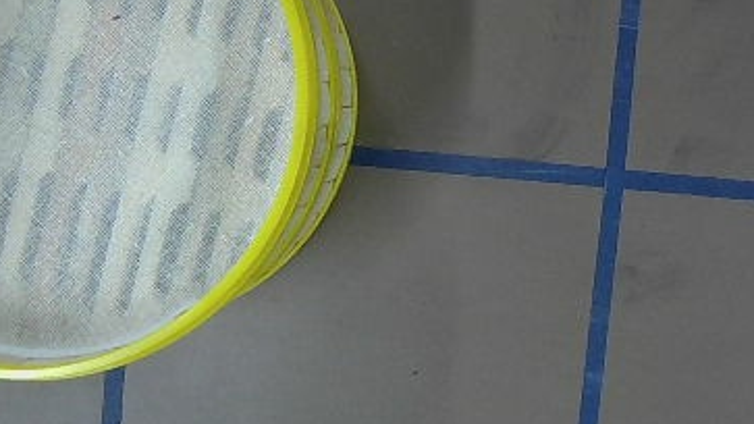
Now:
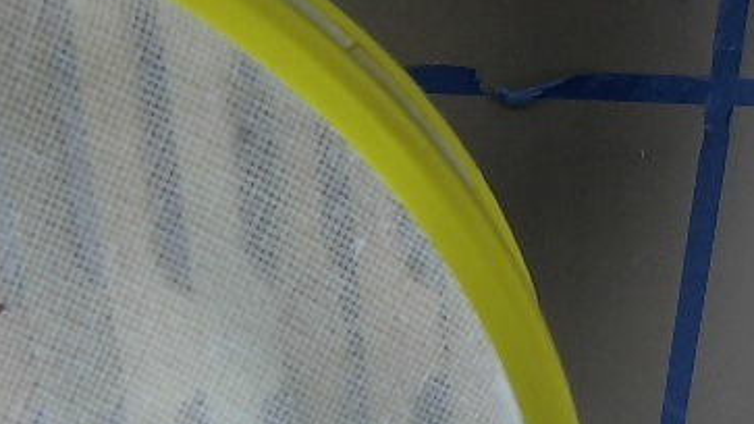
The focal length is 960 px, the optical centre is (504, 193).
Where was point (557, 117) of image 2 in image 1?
out of view
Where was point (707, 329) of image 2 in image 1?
out of view
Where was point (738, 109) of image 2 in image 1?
out of view
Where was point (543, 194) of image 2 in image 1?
out of view
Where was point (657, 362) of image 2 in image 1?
out of view
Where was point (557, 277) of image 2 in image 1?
out of view
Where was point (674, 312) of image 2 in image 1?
out of view
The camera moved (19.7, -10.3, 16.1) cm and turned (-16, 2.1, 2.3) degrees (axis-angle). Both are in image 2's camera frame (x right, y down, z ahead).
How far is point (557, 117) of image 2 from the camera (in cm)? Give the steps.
In image 1: out of view, so can't triangulate
Depth by eye ≈ 33.2 cm
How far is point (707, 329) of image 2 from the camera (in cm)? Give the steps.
In image 1: out of view, so can't triangulate
Depth by eye ≈ 36.6 cm
